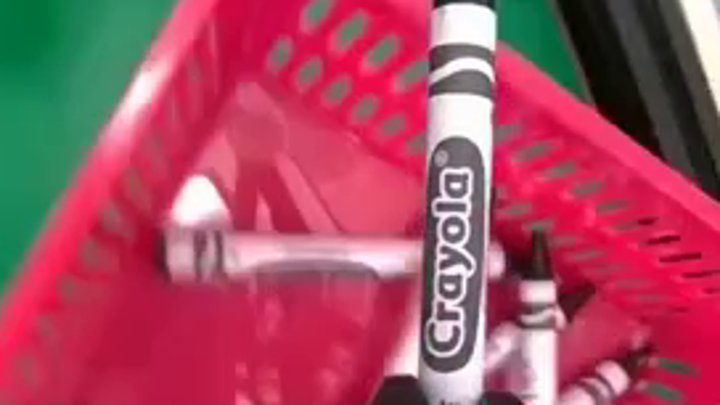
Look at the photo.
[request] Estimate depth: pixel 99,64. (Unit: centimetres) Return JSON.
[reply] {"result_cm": 18.2}
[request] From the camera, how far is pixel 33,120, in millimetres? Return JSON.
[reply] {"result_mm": 174}
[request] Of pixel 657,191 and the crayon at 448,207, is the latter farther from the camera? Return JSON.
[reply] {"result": false}
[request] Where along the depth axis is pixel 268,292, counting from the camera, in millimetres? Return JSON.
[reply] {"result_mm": 189}
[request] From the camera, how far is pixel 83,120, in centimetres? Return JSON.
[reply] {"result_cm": 18.0}
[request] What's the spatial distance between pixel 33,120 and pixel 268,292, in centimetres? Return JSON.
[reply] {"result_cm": 6.0}
